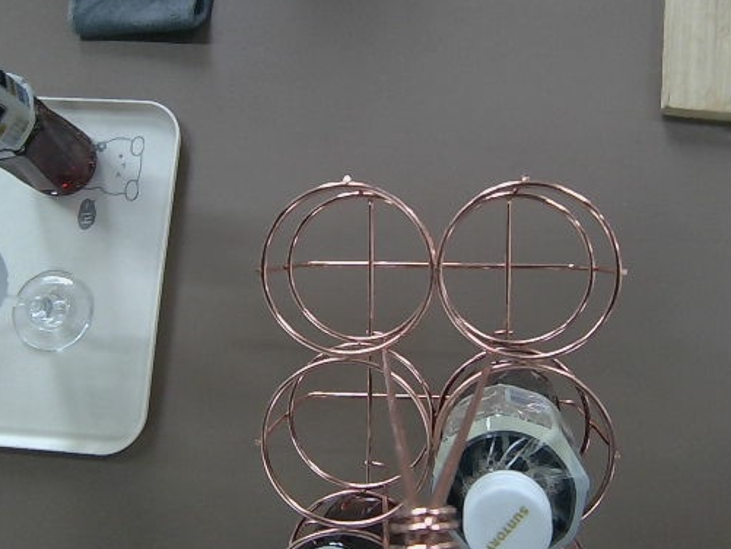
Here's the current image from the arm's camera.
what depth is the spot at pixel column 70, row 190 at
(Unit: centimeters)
59.3
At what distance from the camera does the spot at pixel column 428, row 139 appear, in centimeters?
58.9
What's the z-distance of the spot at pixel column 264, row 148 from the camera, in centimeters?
59.9
